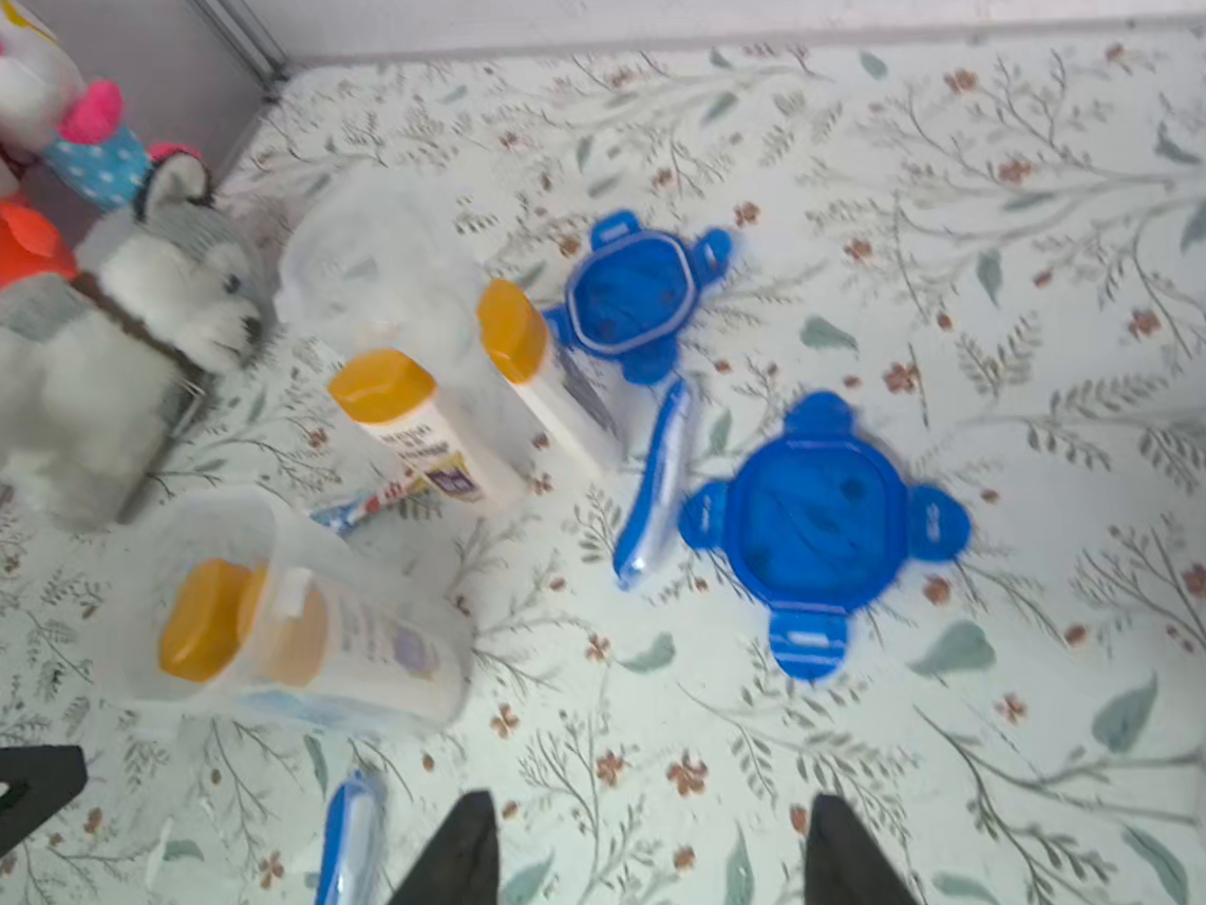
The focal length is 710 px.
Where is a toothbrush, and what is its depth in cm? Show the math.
Location: (648, 524)
Endpoints: (628, 589), (692, 385)
Span in pixels = √((692 - 628)² + (589 - 385)²) = 214 px
Actual span ≈ 10.6 cm
Distance from the camera = focal length · actual span / span in pixels = 710 · 10.6 / 214 = 35.2 cm
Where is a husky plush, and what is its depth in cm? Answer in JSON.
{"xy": [42, 397], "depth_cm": 43.4}
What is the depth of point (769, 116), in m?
0.466
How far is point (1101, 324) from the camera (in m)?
0.337
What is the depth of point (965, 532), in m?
0.313
